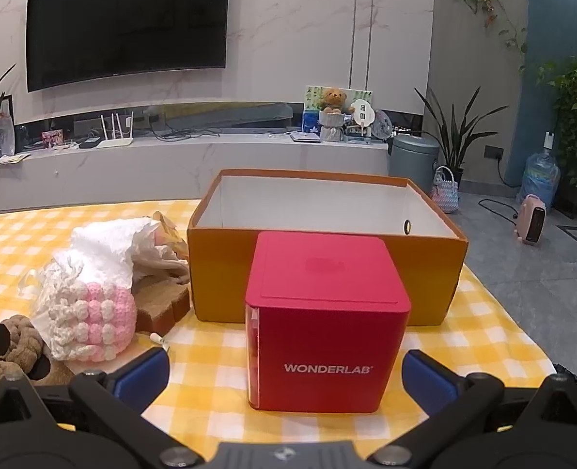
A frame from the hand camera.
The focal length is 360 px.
<question>From where this photo was taken, how far away is the surface at (110,241)? (Unit: cm) A rough figure will do. Leave out the unit.</question>
<answer>35</answer>
<question>i need the depth for the surface at (508,266)
(Unit: cm) A rough figure will do. Leave out the unit.</question>
<answer>132</answer>
<question>camera to the surface at (546,36) distance pls
(Unit: cm) A rough figure will do. Leave out the unit.</question>
<answer>166</answer>
<question>Distance of the surface at (359,141) relative to the surface at (546,36)? (Unit: cm) A rough figure will do. Leave out the unit.</question>
<answer>157</answer>
<question>Distance from camera to the surface at (359,141): does it exceed 300 cm?</question>
<answer>No</answer>
<question>Find the distance between the surface at (174,176) and the camera. (Unit: cm) A rough figure will do. Leave out the unit.</question>
<answer>173</answer>
